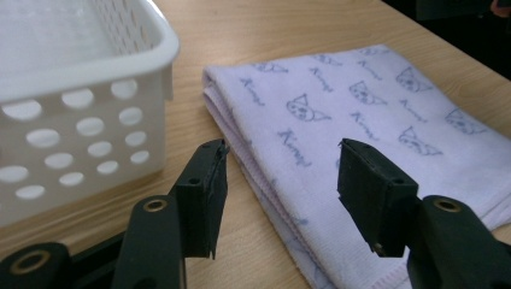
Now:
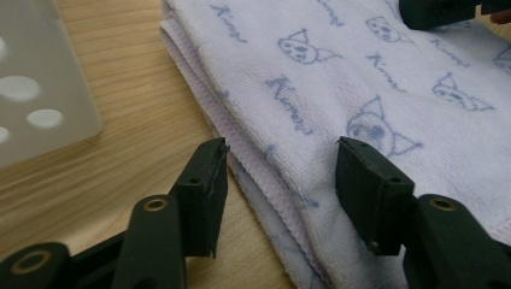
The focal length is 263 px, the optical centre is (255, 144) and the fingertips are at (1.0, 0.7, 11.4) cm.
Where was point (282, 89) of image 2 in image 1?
[289, 138]
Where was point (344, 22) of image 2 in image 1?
[333, 88]
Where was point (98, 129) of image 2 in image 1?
[163, 164]
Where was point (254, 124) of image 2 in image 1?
[269, 162]
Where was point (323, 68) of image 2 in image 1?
[318, 124]
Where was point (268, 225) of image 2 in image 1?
[283, 234]
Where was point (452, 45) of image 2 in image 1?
[416, 105]
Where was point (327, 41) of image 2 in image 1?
[321, 103]
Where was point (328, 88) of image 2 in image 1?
[321, 138]
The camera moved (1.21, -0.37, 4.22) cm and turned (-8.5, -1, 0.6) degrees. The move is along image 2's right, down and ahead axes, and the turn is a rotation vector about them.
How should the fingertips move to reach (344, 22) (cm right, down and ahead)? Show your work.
Match in image 1: (333, 88)
Lens distortion: small
Without the rotation = (333, 88) rotated by (8.5, 1, -0.6) degrees = (341, 44)
Parallax in y = 44 - 22 = 22 px
Pixels from centre = 44 - 144 = -100 px
Depth = (focal length × move down - pixels from centre × move ahead) / parallax = (263 × (-0.37) - (-100) × 4.22) / 22 = (-97.31 - (-422)) / 22 = 324.69 / 22 = 14.8 cm
Right of the camera = (x - centre x) × depth / focal length = (344 - 255) × 14.8 / 263 = 5.0 cm
Down from the camera = (y - centre y) × depth / focal length = (22 - 144) × 14.8 / 263 = -6.9 cm
Offset = (right, down, depth) - fingertips = (5.0, -6.9, 14.8) - (1.0, 0.7, 11.4) = (4.0, -7.6, 3.4) cm
Between the fingers? no
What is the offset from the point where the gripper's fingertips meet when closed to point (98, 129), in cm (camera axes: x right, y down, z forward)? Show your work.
Match in image 1: (163, 164)
Lens distortion: small
Without the rotation = (163, 164) rotated by (8.5, 1, -0.6) degrees = (168, 126)
Parallax in x = 168 - 98 = 70 px
Pixels from centre = 168 - 255 = -87 px
Depth = (focal length × move right - pixels from centre × move ahead) / parallax = (263 × 1.21 - (-87) × 4.22) / 70 = (318.23 - (-367.14)) / 70 = 685.37 / 70 = 9.8 cm
Right of the camera = (x - centre x) × depth / focal length = (98 - 255) × 9.8 / 263 = -5.9 cm
Down from the camera = (y - centre y) × depth / focal length = (129 - 144) × 9.8 / 263 = -0.6 cm
Offset = (right, down, depth) - fingertips = (-5.9, -0.6, 9.8) - (1.0, 0.7, 11.4) = (-6.9, -1.3, -1.6) cm
Between the fingers? no
